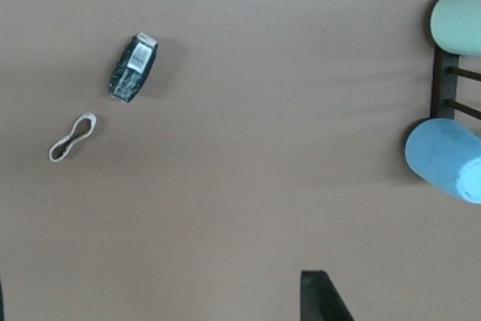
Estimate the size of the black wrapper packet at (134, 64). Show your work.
True span ≈ 8.0 cm
Endpoints: (118, 98), (149, 35)
Apparent span = √((149 − 118)² + (98 − 35)²) = 70 px
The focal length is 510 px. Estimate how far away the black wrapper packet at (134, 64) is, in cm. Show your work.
Distance = focal length × true span / apparent span = 510 × 8.0 / 70 = 58.3 cm
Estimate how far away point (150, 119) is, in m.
0.630
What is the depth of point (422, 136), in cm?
59.5
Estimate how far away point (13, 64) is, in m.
0.617
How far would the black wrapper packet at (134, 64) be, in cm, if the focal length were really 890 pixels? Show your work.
Distance = focal length × true span / apparent span = 890 × 8.0 / 70 = 101.7 cm
